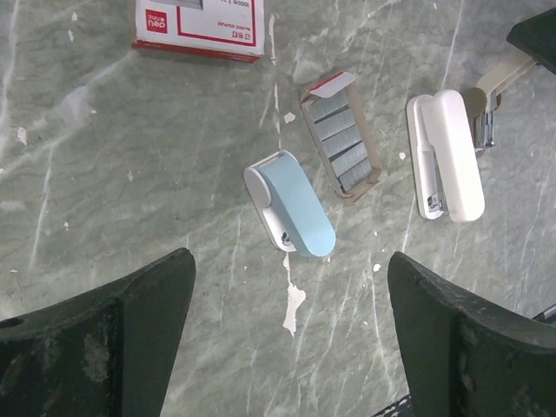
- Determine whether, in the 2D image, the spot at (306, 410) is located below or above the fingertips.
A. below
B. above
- A
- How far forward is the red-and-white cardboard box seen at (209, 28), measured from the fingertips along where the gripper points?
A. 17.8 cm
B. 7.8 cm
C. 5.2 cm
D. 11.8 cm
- D
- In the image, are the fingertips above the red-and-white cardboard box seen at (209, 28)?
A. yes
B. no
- B
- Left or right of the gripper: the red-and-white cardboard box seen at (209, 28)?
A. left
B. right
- A
